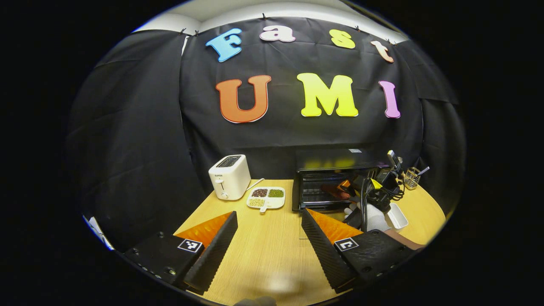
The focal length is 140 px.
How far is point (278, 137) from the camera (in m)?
0.70
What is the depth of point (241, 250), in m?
0.29
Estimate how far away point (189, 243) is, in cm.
6.1
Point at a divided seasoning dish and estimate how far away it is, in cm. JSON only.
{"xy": [267, 196], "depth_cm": 53.5}
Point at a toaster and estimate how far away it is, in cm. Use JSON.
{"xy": [229, 171], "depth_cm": 49.3}
